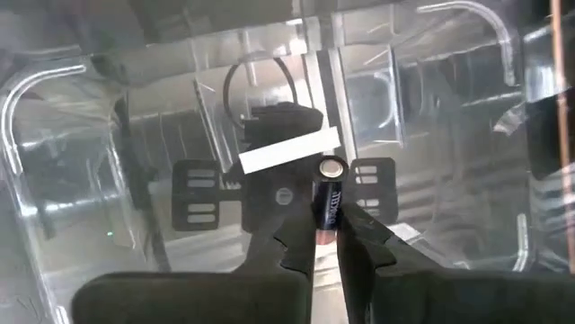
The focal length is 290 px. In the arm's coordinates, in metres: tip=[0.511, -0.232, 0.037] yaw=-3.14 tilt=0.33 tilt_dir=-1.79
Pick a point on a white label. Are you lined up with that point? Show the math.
White label: pixel (289, 150)
Spot straight below the gripper: (319, 213)
Offset right in the image ~ -0.010 m
Offset up in the image ~ 0.024 m
Image right, in the arm's axes = (cos(yaw), sin(yaw)) = (cos(-3.14), sin(-3.14)) = (-1.000, -0.002)
Image up, in the arm's axes = (-sin(yaw), cos(yaw)) = (0.002, -1.000)
Move = offset right * image right + offset up * image up = -0.010 * (-1.000, -0.002) + 0.024 * (0.002, -1.000) = (0.010, -0.024) m
Target = tip + move = (0.511, -0.232) + (0.010, -0.024) = (0.521, -0.256) m
Length of the move = sqrt(0.010**2 + (-0.024)**2) = 0.026 m
Lined up (within 0.02 m)? 0.026 >= 0.02, so no
